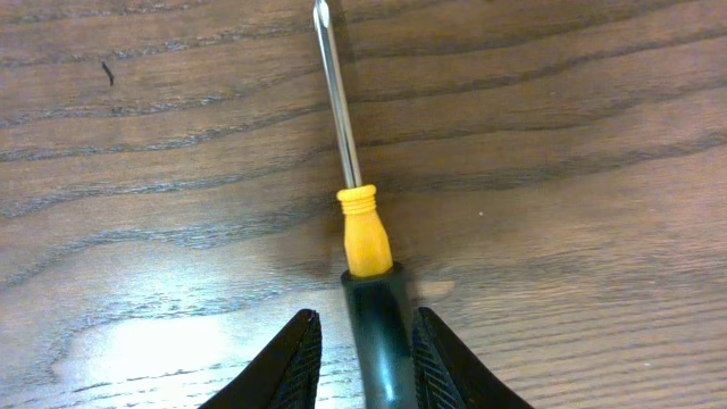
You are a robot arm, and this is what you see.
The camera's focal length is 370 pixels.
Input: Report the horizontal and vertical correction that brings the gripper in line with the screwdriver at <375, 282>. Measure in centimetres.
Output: 0.4 cm right; 0.9 cm up.
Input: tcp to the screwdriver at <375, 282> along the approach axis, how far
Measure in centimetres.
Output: 1.1 cm.
